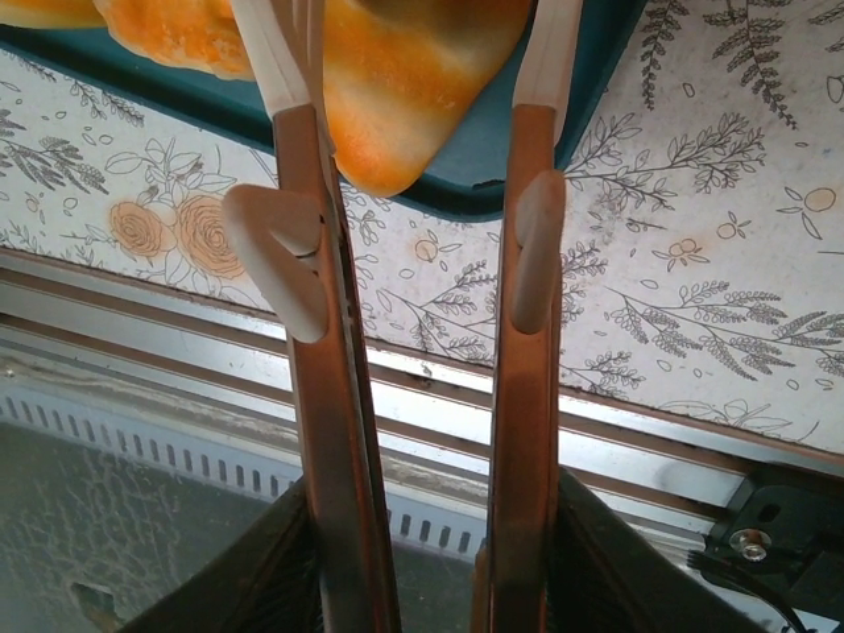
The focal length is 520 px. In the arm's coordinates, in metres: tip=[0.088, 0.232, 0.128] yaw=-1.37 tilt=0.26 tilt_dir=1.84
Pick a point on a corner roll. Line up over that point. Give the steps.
Corner roll: pixel (396, 79)
Spot straight below the gripper: (434, 493)
Gap right in the image ≈ -0.029 m
Gap up in the image ≈ 0.066 m
Image right, in the arm's axes = (cos(yaw), sin(yaw)) = (cos(-1.37), sin(-1.37)) = (0.199, -0.980)
Image up, in the arm's axes = (-sin(yaw), cos(yaw)) = (0.980, 0.199)
Move = gap right · image right + gap up · image up = -0.029 · (0.199, -0.980) + 0.066 · (0.980, 0.199) = (0.059, 0.042) m
Goal = tip + move = (0.088, 0.232) + (0.059, 0.042) = (0.147, 0.274) m
Length of the move = √(0.059² + 0.042²) = 0.072 m
Already lined up (within 0.02 m)? 0.072 ≥ 0.02, so no
